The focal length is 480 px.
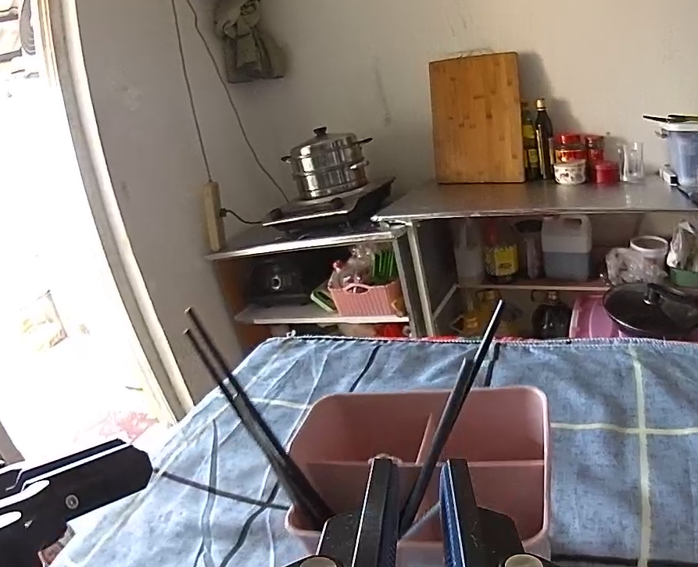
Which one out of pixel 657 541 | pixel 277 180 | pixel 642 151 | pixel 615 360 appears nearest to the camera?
pixel 657 541

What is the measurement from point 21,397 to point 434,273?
3.04 meters

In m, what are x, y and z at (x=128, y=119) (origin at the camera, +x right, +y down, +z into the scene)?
(-0.707, -0.535, 1.358)

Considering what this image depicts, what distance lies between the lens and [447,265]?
1.54 metres

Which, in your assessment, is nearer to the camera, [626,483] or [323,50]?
[626,483]

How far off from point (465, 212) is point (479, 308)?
52.7 cm

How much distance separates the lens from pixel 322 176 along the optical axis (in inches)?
59.35

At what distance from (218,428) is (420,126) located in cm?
136.9

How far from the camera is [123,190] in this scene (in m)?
1.37

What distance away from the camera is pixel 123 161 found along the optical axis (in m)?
1.36

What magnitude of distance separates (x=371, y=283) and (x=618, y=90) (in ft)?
3.30

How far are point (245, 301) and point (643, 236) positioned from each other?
4.693 feet

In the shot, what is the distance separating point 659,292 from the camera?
1.11 m

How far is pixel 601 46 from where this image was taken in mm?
1244

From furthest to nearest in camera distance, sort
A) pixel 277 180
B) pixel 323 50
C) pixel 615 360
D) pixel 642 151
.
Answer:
pixel 277 180, pixel 323 50, pixel 642 151, pixel 615 360

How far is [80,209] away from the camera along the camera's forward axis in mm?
1378

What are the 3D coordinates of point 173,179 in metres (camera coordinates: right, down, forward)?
(-0.587, -0.359, 1.514)

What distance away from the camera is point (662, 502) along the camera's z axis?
0.29 m

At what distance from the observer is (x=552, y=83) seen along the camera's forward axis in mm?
1371

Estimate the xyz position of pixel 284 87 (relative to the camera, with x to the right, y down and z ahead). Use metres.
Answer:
(-0.274, -0.788, 1.806)

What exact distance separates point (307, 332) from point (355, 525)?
5.873 ft

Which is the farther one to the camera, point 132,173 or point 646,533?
point 132,173
